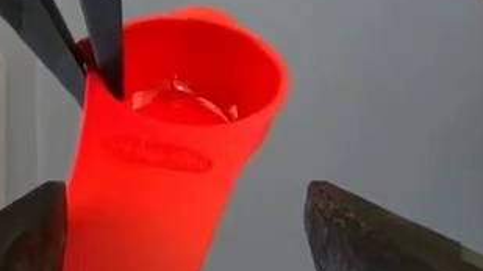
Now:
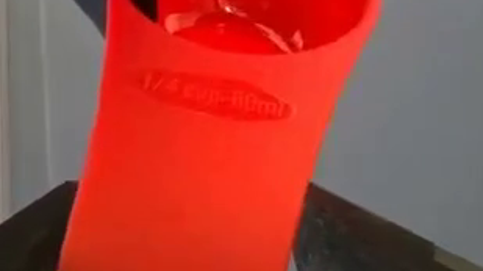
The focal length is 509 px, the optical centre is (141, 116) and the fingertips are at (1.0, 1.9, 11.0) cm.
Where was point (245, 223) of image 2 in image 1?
[178, 252]
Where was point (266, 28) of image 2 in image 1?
[208, 103]
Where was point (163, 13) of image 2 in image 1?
[129, 92]
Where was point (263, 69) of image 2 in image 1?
[195, 136]
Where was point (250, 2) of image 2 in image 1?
[196, 82]
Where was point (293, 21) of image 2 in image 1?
[228, 97]
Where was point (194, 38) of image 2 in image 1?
[149, 113]
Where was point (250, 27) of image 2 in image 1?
[196, 101]
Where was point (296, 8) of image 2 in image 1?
[229, 87]
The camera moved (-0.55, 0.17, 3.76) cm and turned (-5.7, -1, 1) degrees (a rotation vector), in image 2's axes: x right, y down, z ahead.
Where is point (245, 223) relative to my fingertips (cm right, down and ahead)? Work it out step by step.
Same point in image 1: (178, 252)
Lens distortion: small
Without the rotation = (178, 252) rotated by (5.7, 1, -1) degrees = (188, 198)
Parallax in x = 188 - 245 = -57 px
Pixels from centre = 188 - 141 = 47 px
Depth = (focal length * move right - pixels from centre * move ahead) / parallax = (509 * (-0.55) - 47 * 3.76) / (-57) = (-279.95 - 176.72) / (-57) = -456.67 / (-57) = 8.0 cm
Right of the camera = (x - centre x) * depth / focal length = (245 - 141) * 8.0 / 509 = 1.6 cm
Down from the camera = (y - centre y) * depth / focal length = (223 - 116) * 8.0 / 509 = 1.7 cm
From the fingertips = (right, down, depth) - fingertips = (1.6, 1.7, 8.0) - (1.0, 1.9, 11.0) = (0.6, -0.2, -3.0) cm
Between the fingers? maybe
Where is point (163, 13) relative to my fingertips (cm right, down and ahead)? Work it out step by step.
Same point in image 1: (129, 92)
Lens distortion: small
Without the rotation = (129, 92) rotated by (5.7, 1, -1) degrees = (137, 41)
Parallax in y = 41 - 13 = 28 px
Pixels from centre = 41 - 116 = -75 px
Depth = (focal length * move down - pixels from centre * move ahead) / parallax = (509 * 0.17 - (-75) * 3.76) / 28 = (86.53 - (-282)) / 28 = 368.53 / 28 = 13.2 cm
Right of the camera = (x - centre x) * depth / focal length = (163 - 141) * 13.2 / 509 = 0.6 cm
Down from the camera = (y - centre y) * depth / focal length = (13 - 116) * 13.2 / 509 = -2.7 cm
From the fingertips = (right, down, depth) - fingertips = (0.6, -2.7, 13.2) - (1.0, 1.9, 11.0) = (-0.4, -4.6, 2.2) cm
Between the fingers? no
